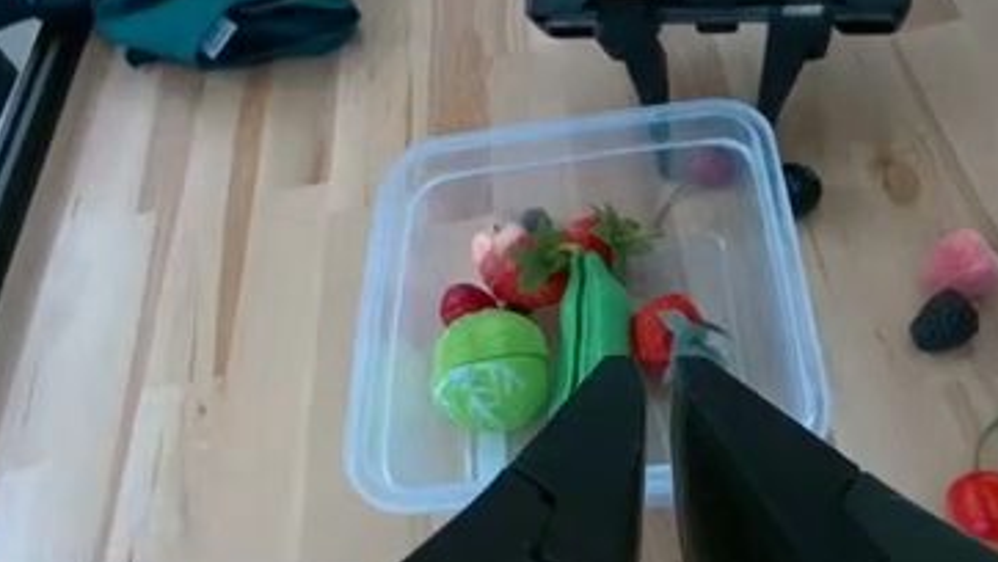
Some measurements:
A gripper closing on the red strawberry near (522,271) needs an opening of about 4.0 centimeters.
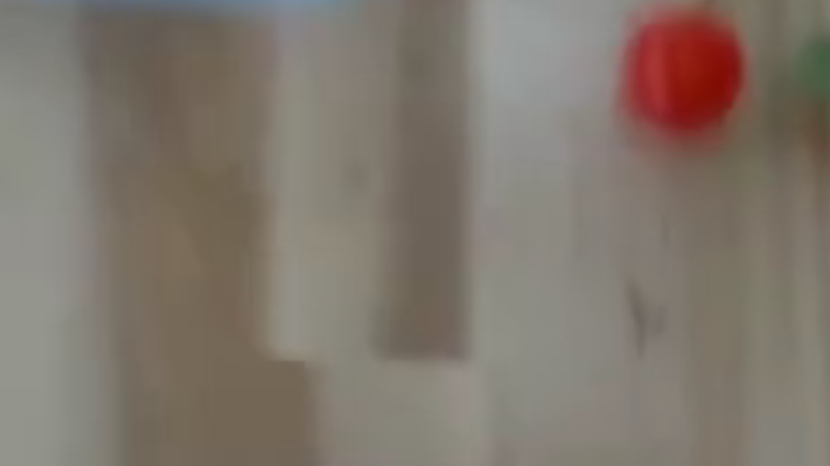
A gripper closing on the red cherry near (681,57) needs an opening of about 2.5 centimeters.
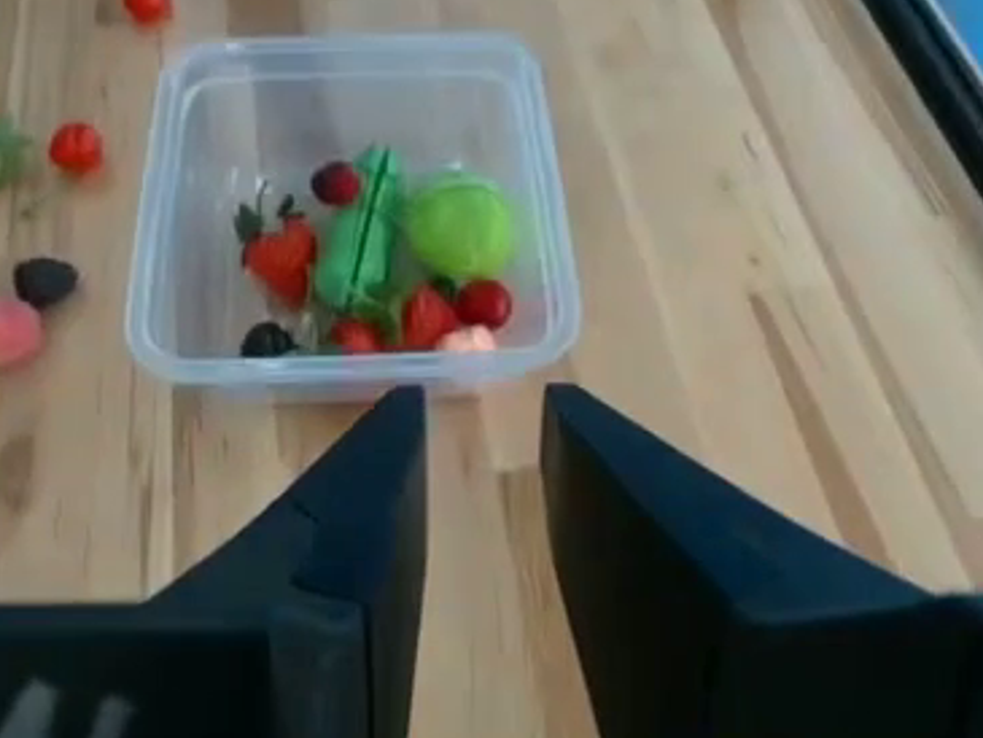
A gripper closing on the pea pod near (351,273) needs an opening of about 3.0 centimeters.
